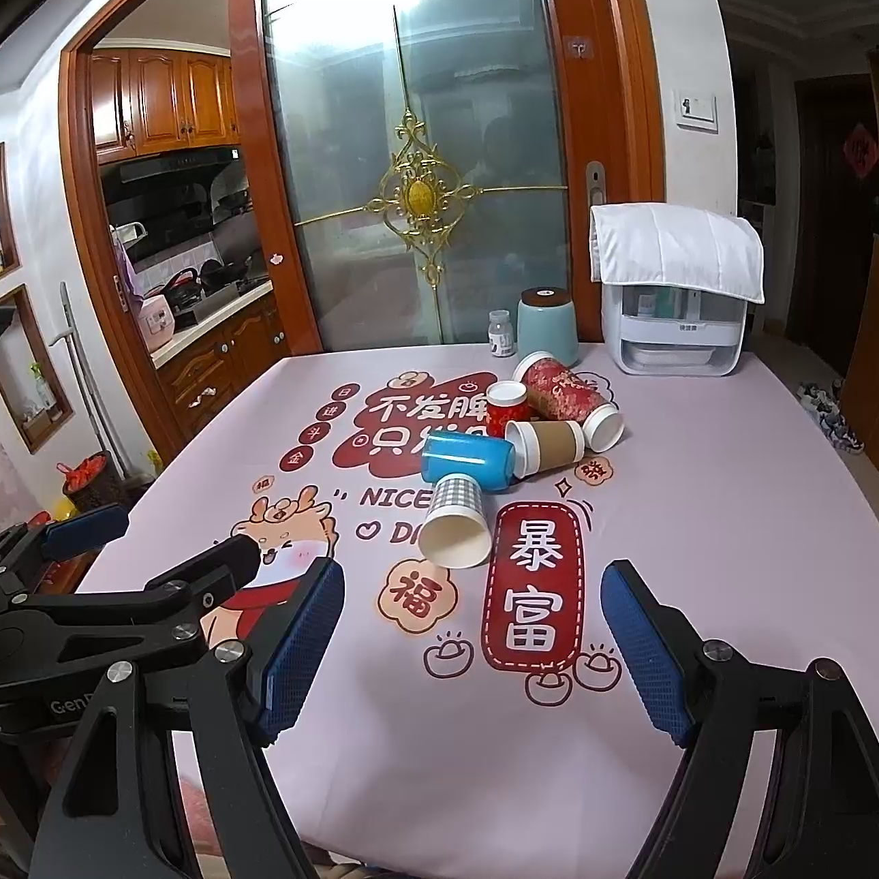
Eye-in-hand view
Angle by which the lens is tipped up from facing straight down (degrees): 55°
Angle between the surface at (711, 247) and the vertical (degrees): 35°
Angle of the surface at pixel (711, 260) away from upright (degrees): 25°
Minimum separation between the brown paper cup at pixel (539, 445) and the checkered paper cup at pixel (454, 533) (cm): 7 cm
